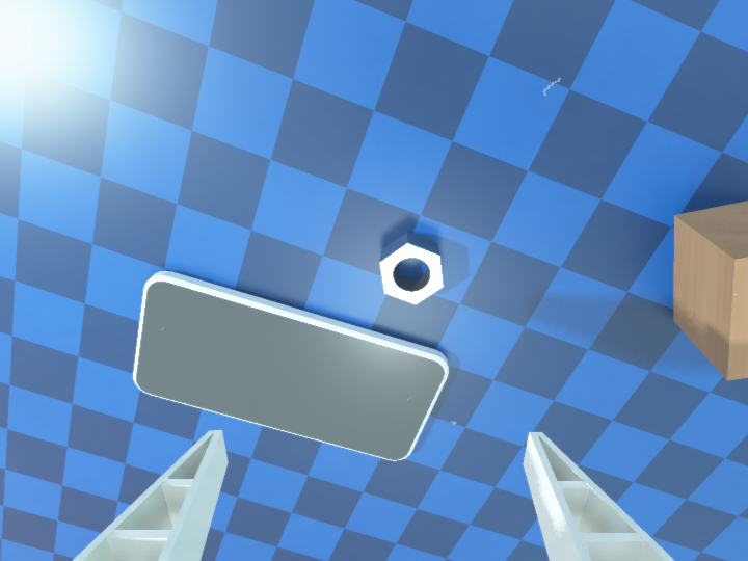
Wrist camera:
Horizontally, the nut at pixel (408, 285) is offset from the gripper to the right.
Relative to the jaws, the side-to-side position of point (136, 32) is 9 cm left.
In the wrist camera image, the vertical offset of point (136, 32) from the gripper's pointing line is 10 cm up.
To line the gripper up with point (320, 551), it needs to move 4 cm left.
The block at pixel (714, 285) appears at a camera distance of 20 cm.
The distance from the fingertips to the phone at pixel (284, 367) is 12 cm.
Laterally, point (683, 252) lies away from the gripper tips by 13 cm right.
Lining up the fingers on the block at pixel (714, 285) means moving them 13 cm right and 1 cm up.
